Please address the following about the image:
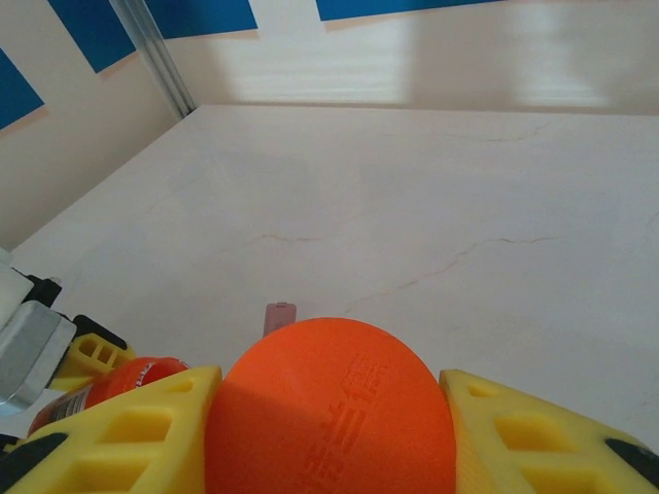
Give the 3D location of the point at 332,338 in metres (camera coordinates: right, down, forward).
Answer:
(0.001, 0.019, 0.086)

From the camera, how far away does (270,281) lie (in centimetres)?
41.6

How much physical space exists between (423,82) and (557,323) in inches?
15.74

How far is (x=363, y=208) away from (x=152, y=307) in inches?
10.05

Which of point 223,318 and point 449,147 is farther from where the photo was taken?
point 449,147

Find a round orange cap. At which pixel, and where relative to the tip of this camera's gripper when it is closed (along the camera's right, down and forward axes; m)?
(330,417), offset (-0.001, -0.001, -0.016)

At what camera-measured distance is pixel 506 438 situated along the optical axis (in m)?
0.064

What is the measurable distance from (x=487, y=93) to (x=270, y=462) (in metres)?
0.571

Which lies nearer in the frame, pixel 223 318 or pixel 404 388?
pixel 404 388

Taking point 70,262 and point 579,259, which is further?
point 70,262

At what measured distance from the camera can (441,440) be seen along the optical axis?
0.077 meters

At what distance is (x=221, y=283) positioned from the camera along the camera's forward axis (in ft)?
1.420

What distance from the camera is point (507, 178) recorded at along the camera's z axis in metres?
0.431

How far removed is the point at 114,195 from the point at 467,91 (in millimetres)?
559

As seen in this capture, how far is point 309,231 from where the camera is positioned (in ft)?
1.499

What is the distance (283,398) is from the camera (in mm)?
79

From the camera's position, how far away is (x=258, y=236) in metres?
0.473

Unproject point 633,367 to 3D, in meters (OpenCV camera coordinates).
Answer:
(0.204, 0.081, 0.267)
